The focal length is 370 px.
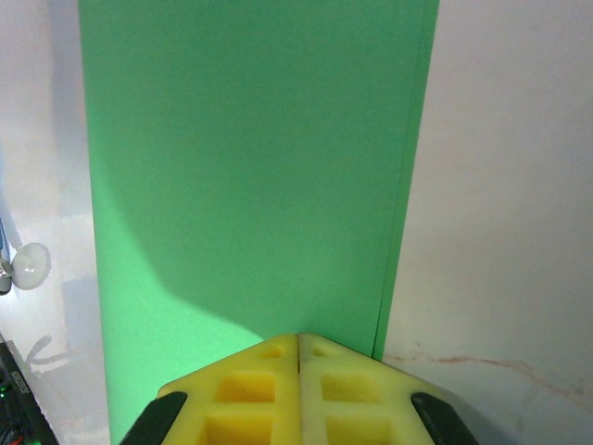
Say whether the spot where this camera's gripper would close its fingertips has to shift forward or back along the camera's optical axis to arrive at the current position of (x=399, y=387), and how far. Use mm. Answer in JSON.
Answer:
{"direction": "back", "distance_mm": 28}

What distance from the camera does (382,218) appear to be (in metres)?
0.074

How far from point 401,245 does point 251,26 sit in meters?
0.061

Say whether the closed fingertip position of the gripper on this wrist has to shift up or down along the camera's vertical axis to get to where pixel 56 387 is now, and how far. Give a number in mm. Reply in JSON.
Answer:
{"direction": "down", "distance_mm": 95}

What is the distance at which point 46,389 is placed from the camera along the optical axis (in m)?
0.311

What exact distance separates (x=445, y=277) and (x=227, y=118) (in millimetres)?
64

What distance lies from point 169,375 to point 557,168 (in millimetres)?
127

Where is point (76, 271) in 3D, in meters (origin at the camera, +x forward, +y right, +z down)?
(0.216, -0.131, 0.029)

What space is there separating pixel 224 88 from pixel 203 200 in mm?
31

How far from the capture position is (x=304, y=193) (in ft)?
0.274

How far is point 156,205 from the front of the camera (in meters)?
0.114

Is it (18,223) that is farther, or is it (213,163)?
(18,223)

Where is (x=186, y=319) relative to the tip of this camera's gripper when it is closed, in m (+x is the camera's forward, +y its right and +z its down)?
(0.023, -0.036, -0.003)

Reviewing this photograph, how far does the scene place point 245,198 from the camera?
9.4 centimetres

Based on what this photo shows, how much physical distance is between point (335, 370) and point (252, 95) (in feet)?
0.212

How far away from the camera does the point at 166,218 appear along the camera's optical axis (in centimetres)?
11.3

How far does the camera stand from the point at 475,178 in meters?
0.063

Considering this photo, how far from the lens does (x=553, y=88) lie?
0.177ft

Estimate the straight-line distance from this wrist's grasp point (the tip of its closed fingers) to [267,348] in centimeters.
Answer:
1.5

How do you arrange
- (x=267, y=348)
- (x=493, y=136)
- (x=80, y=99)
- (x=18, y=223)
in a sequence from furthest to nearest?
1. (x=18, y=223)
2. (x=80, y=99)
3. (x=267, y=348)
4. (x=493, y=136)

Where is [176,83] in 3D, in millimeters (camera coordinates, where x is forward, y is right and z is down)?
(101, -33, -39)

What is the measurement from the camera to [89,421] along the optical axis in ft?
0.770

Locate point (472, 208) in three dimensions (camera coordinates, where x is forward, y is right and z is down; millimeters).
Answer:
(64, 31, -3)

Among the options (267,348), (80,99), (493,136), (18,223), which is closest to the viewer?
(493,136)

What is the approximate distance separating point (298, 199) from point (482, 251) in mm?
40

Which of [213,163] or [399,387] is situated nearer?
[399,387]
